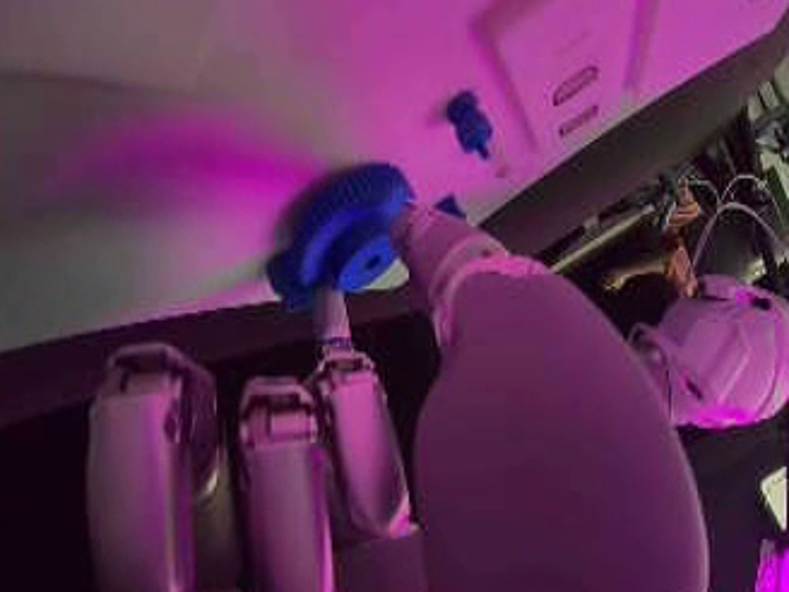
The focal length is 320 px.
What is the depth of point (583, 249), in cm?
141.2
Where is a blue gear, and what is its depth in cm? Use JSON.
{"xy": [342, 239], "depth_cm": 13.0}
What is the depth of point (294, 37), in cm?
6.0
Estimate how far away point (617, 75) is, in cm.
12.1
